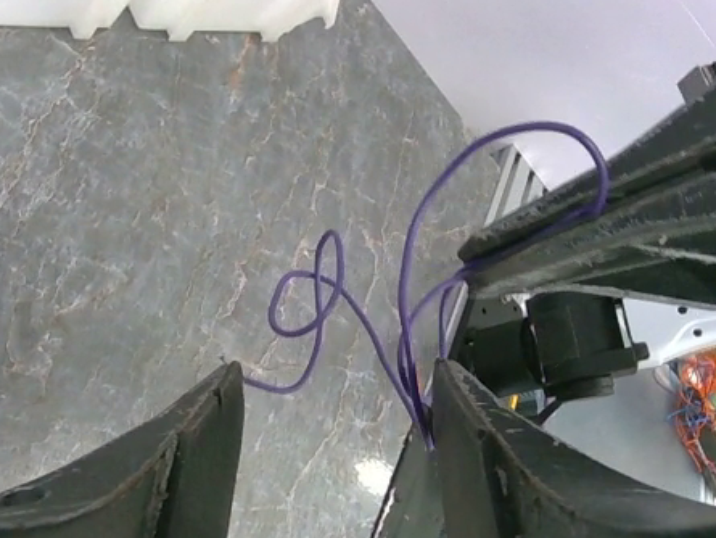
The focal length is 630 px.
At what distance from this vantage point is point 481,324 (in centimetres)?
58.3

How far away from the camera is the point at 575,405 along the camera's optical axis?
0.675 meters

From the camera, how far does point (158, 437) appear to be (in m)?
0.095

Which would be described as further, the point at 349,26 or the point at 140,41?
the point at 349,26

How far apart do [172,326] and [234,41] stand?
239 mm

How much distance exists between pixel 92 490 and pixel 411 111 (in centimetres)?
59.6

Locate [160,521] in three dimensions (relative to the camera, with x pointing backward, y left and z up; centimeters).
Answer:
(-7.8, 2.5, -3.2)

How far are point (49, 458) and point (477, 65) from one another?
0.586 metres

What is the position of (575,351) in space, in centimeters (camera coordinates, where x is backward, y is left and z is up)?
(-46.3, -15.9, -6.1)

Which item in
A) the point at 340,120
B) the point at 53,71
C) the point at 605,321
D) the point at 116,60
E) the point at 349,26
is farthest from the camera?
the point at 349,26

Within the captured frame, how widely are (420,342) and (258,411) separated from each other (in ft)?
0.594

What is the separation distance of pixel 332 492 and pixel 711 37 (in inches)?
21.65

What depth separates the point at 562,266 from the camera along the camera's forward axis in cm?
15.2

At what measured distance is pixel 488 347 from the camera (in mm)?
539

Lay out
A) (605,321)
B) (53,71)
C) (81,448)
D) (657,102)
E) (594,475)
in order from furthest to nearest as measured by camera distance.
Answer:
(657,102)
(605,321)
(53,71)
(81,448)
(594,475)

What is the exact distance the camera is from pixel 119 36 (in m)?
0.416

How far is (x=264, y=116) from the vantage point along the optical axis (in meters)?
0.487

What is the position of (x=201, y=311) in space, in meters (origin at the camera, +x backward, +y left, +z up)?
(-0.394, 0.098, -0.027)

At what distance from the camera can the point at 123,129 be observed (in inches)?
15.58

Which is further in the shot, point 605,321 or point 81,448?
point 605,321

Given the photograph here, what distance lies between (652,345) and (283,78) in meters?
0.347

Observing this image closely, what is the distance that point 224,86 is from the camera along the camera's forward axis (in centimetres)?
46.8
